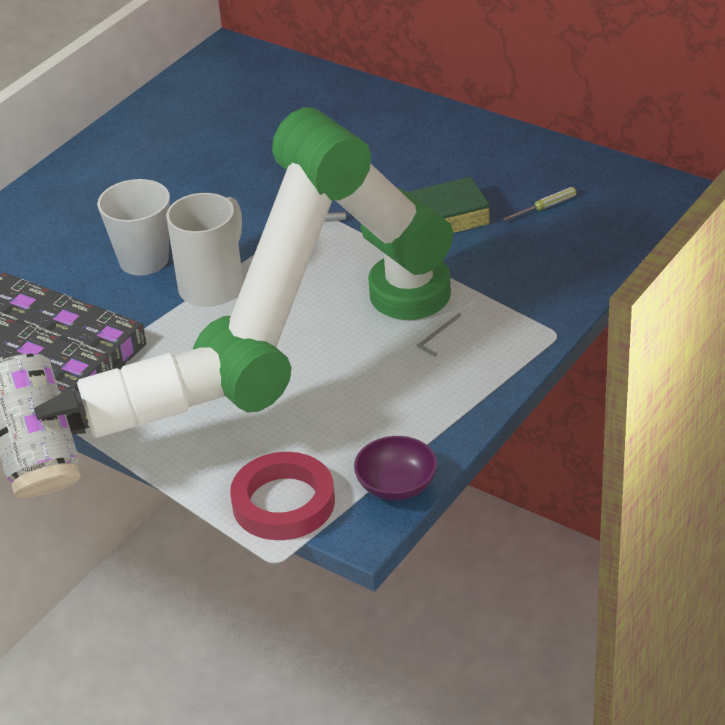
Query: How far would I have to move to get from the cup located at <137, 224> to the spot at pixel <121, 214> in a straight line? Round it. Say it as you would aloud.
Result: nine centimetres
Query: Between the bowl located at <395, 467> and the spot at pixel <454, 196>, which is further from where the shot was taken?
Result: the spot at pixel <454, 196>
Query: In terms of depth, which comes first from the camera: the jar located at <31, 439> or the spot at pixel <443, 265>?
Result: the jar located at <31, 439>
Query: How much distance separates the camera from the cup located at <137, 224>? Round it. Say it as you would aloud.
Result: two hundred twenty-three centimetres
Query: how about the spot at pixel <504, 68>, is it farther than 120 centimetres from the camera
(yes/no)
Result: yes
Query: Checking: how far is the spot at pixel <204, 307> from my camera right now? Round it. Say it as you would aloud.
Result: two hundred twenty-four centimetres
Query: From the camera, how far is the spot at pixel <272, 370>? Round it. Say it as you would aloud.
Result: one hundred ninety-six centimetres
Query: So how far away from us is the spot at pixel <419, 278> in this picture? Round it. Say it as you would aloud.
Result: two hundred eighteen centimetres
